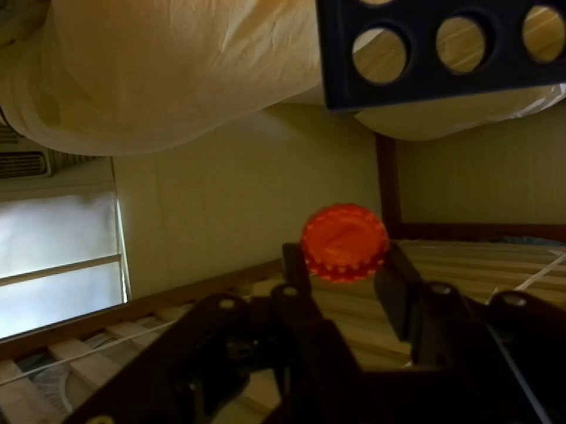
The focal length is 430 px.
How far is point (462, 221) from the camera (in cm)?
188.0
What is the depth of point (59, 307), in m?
1.223
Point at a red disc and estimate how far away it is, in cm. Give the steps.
Position in the image: (345, 237)
Edge pixels: (334, 205), (355, 280)
Apparent size = sqrt((355 - 334)**2 + (280 - 205)**2) = 78 px
Actual size ~ 2.9 cm
Distance from the camera = focal length * actual size / apparent size = 430 * 2.9 / 78 = 16.0 cm
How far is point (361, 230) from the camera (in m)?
0.164
